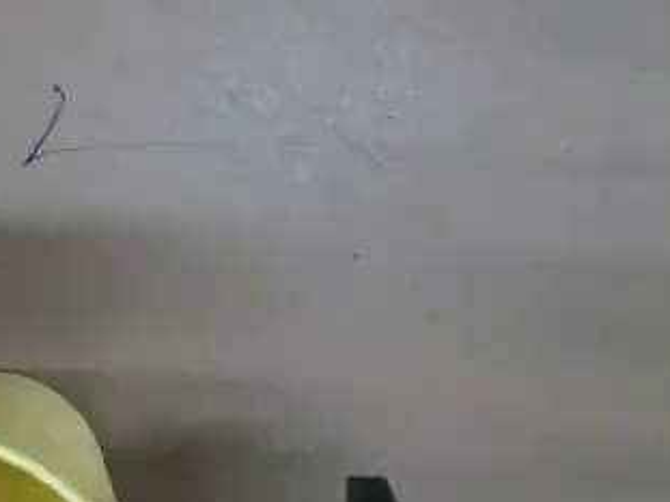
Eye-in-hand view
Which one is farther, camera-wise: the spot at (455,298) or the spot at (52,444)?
The spot at (455,298).
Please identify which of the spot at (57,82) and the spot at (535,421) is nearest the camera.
The spot at (57,82) is the nearer one.
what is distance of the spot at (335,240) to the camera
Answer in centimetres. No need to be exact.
The spot at (335,240) sits about 21 centimeters away.
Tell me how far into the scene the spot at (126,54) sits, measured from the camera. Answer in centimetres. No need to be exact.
Depth: 20 centimeters.
